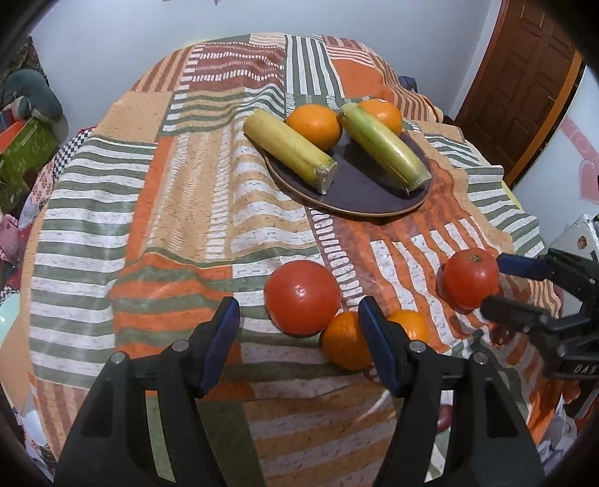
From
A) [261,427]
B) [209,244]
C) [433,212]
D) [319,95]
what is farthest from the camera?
[319,95]

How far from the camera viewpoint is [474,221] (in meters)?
0.206

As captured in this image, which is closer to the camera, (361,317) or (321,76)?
(361,317)

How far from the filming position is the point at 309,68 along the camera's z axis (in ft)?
1.198

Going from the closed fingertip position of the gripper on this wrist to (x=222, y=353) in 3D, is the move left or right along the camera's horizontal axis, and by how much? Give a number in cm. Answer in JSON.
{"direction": "left", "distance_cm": 3.2}

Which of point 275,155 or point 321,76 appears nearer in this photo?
point 275,155

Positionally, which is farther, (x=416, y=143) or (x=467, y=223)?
(x=416, y=143)

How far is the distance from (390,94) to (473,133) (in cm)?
189.4

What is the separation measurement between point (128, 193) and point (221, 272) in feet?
0.476

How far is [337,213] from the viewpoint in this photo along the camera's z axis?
19.6 cm

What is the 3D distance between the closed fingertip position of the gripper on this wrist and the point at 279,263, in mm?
42

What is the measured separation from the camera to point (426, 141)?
296 mm

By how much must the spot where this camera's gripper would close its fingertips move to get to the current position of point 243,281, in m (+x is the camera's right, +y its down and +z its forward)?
(-0.042, -0.006, 0.035)

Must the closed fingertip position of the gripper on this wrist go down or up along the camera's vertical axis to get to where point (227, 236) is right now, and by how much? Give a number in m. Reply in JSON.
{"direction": "up", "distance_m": 0.039}

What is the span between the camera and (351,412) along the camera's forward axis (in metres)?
0.100

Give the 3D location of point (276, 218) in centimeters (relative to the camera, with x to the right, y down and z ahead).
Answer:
(-2.0, -1.9, 18.3)

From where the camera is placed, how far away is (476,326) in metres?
0.137

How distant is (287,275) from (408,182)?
147mm

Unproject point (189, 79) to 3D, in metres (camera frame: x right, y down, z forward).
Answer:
(-0.189, -0.276, 0.286)

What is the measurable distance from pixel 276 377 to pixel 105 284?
0.566 feet

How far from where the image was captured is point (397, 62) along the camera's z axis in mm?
1123

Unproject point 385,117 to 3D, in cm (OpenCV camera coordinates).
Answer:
(9.8, -14.6, 22.8)

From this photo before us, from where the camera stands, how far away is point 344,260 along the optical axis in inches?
6.71

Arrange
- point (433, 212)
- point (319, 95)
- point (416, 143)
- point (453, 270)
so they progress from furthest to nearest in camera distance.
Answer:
point (319, 95)
point (416, 143)
point (433, 212)
point (453, 270)

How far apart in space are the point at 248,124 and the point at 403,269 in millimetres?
197

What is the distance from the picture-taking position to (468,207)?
8.81 inches

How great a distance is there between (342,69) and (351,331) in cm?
49.3
